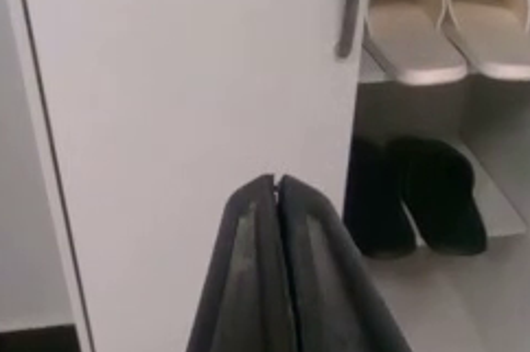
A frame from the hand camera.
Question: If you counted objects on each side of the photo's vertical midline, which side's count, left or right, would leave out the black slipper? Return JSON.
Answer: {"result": "left"}

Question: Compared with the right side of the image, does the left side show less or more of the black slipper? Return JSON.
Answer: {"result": "less"}

